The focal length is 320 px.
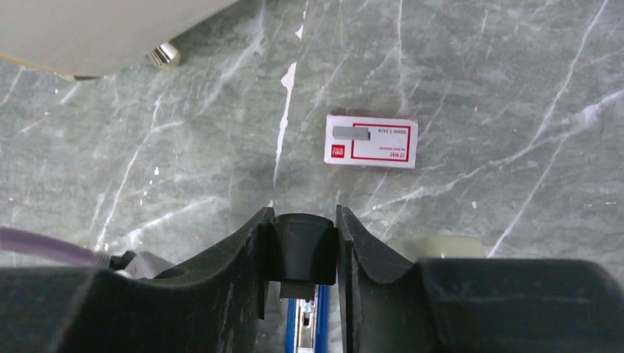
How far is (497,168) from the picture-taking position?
0.823 ft

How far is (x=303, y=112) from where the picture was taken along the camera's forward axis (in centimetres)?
25.8

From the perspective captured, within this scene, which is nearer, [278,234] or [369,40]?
[278,234]

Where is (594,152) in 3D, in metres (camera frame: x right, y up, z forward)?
(0.215, 0.017, 0.245)

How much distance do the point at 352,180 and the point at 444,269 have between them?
226 mm

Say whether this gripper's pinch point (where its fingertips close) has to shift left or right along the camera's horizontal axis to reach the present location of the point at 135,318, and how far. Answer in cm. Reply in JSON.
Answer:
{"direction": "left", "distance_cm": 2.0}

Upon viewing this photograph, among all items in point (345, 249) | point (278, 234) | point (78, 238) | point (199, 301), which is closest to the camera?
point (199, 301)

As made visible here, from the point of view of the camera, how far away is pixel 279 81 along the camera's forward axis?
0.846 ft

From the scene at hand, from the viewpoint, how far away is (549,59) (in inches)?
9.56

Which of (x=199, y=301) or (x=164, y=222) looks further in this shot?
(x=164, y=222)

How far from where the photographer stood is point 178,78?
0.863ft

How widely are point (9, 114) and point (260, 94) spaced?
0.730 ft

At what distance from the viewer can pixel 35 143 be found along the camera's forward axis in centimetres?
27.5

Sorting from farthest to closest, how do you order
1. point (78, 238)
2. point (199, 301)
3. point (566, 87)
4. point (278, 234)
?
1. point (78, 238)
2. point (566, 87)
3. point (278, 234)
4. point (199, 301)

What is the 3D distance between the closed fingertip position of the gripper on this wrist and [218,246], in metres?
0.057

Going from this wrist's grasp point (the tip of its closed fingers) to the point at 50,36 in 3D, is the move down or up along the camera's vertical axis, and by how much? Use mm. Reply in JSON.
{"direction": "up", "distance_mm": 74}

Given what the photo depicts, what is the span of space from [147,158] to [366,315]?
0.260m

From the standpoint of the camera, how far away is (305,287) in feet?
0.417

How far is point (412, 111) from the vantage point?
25.2 cm

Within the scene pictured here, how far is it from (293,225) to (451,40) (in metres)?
0.207

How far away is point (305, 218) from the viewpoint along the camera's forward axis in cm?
13.5

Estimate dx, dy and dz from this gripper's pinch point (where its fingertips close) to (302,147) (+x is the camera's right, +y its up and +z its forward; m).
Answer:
(-0.007, 0.041, 0.111)

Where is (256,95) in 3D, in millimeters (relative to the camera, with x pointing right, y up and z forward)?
(-50, 64, 260)

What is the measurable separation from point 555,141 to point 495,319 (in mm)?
278

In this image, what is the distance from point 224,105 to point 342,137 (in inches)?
4.00

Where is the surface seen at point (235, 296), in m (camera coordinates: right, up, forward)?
(-0.022, -0.033, 0.085)

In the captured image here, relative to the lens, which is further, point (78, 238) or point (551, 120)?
point (78, 238)
